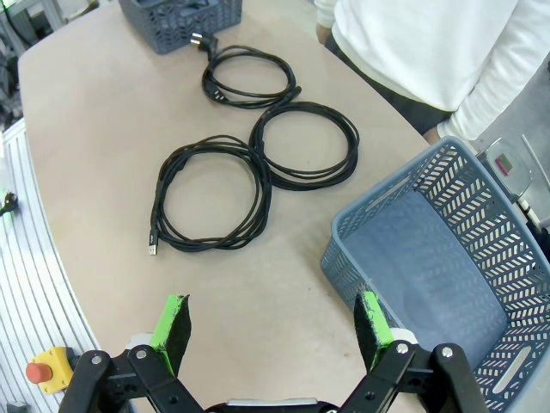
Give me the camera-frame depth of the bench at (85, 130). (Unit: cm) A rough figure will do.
approximately 46 centimeters
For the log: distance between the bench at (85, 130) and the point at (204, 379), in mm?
approximately 447 millimeters
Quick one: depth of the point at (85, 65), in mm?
approximately 527 millimeters
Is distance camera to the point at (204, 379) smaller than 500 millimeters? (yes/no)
yes
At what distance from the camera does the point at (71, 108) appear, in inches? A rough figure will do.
approximately 19 inches
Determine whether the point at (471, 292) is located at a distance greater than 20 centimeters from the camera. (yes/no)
yes
